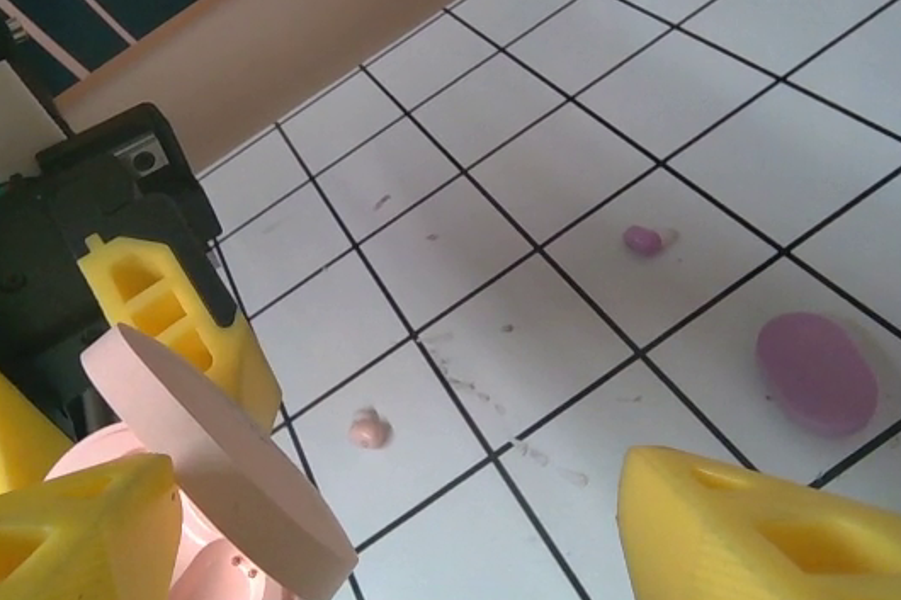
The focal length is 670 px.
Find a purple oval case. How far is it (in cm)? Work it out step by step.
Location: (815, 369)
Endpoints: (778, 400), (856, 346)
Size in pixels = √((856 - 778)² + (400 - 346)²) = 95 px
True size ≈ 4.4 cm
Depth = focal length × true size / size in pixels = 670 × 4.4 / 95 = 31.0 cm
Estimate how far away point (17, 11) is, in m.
0.579
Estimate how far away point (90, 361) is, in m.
0.103
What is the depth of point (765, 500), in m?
0.073
